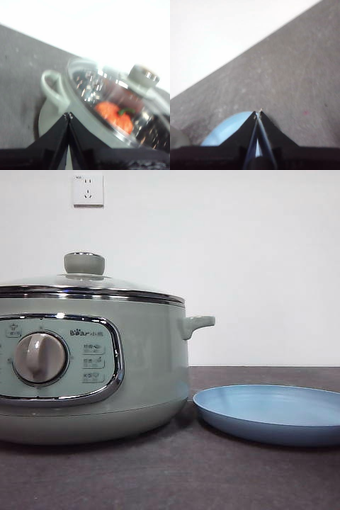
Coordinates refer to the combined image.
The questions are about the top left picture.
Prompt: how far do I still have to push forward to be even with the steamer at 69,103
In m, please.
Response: 0.083

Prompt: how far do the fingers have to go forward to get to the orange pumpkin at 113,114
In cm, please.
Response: 15.5

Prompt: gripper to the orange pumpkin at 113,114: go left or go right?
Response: right

